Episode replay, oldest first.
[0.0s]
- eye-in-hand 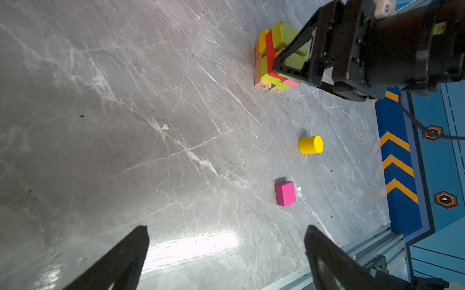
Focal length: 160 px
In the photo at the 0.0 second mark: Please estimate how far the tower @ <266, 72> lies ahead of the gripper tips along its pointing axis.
7.8 inches
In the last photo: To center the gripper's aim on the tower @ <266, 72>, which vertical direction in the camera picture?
Up
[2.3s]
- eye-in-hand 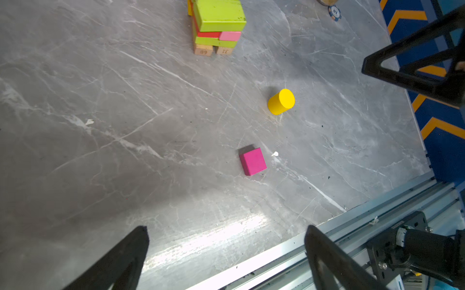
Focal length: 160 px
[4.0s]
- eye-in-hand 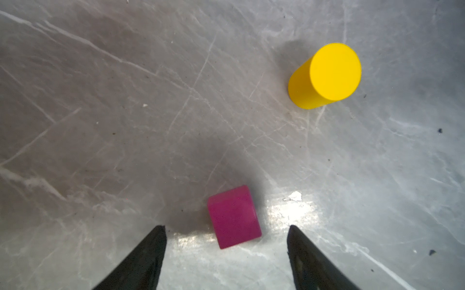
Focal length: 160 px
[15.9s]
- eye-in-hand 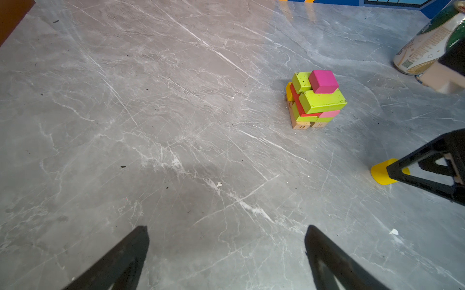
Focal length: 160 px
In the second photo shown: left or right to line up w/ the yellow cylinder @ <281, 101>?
Right
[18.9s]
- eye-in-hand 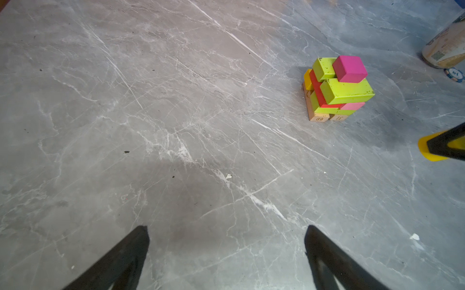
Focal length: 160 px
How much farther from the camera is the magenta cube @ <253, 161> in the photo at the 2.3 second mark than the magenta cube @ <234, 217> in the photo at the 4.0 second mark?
4.8 inches
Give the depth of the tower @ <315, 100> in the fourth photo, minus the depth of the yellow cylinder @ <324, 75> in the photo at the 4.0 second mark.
5.7 inches
